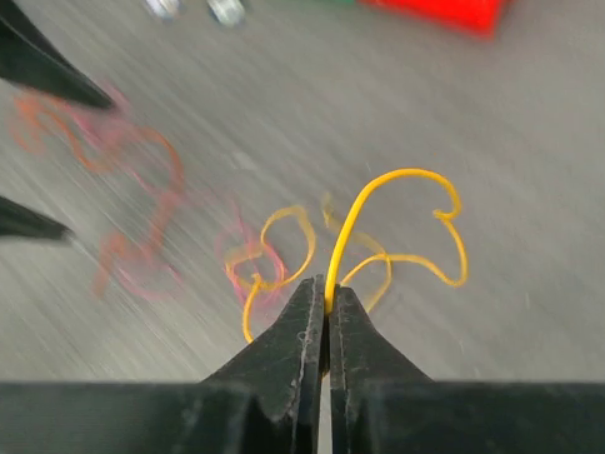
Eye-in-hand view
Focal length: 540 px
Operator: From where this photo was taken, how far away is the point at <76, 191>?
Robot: About 51.2 centimeters.
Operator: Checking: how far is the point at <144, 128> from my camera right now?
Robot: About 51.1 centimeters.
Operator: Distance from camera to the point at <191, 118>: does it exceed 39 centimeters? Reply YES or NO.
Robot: YES.
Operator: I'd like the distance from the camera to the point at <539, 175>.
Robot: About 40.2 centimeters.
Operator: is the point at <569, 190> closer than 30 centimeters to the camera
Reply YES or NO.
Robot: NO.
